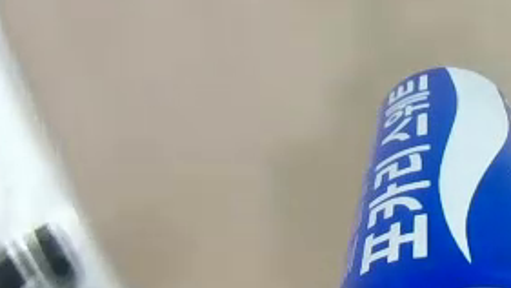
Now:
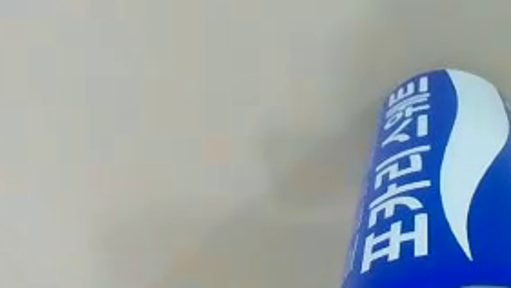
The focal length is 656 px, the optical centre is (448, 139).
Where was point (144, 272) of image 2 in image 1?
[347, 80]
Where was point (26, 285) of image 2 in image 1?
[236, 82]
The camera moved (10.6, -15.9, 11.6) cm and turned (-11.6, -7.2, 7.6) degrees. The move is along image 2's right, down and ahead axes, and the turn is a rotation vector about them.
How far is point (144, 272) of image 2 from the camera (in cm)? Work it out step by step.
Match in image 1: (347, 80)
Lens distortion: too large to triangulate
Depth by eye ~ 25.0 cm
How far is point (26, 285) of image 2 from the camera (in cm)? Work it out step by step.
Match in image 1: (236, 82)
Lens distortion: too large to triangulate
Depth by eye ~ 25.0 cm
